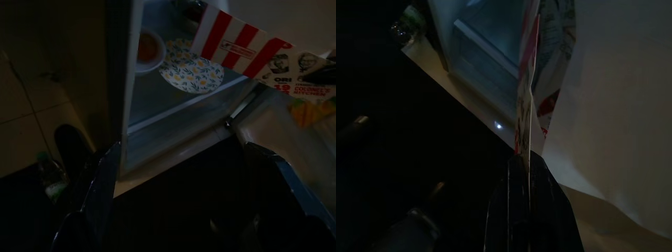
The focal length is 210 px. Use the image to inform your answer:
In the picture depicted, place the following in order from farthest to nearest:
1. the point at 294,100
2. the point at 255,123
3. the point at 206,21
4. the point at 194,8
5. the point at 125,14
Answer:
1. the point at 255,123
2. the point at 194,8
3. the point at 294,100
4. the point at 206,21
5. the point at 125,14

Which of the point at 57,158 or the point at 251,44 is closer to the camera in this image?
the point at 251,44

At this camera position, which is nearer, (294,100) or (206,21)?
(206,21)

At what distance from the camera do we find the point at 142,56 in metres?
0.54

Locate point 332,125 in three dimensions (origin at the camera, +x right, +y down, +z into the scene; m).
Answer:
(0.389, 0.006, 0.493)

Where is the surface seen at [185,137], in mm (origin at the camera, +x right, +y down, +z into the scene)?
(61, 51, 753)

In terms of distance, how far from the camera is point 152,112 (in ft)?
1.66

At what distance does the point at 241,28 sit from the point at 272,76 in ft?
0.30

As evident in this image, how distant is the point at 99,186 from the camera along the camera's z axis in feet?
0.26

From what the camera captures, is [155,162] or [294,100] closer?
[294,100]

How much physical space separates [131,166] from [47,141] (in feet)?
1.01

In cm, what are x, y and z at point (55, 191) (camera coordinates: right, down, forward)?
(-32.4, 19.5, 59.7)

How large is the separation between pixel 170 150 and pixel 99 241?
702 millimetres

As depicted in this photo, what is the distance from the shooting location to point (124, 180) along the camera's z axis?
708 millimetres

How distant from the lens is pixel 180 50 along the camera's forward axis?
0.61 meters

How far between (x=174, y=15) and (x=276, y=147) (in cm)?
50.8

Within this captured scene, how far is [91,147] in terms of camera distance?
2.371ft

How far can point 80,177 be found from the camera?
7.5 cm

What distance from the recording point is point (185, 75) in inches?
22.52

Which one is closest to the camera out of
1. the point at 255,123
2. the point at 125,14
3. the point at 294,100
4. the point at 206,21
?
the point at 125,14

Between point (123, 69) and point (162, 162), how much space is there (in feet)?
1.87

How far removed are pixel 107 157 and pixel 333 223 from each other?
8.0 centimetres

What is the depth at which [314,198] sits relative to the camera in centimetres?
6.7
